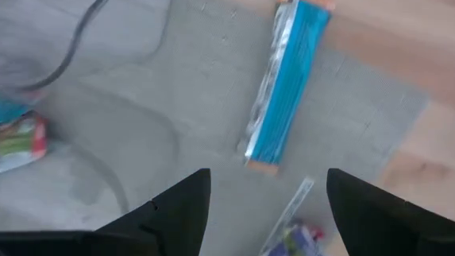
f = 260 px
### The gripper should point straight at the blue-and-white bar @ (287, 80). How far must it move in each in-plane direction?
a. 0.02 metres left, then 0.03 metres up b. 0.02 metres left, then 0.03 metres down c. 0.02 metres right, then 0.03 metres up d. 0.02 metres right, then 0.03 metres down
c. 0.02 metres right, then 0.03 metres up

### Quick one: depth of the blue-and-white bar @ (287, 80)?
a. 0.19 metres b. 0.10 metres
a. 0.19 metres

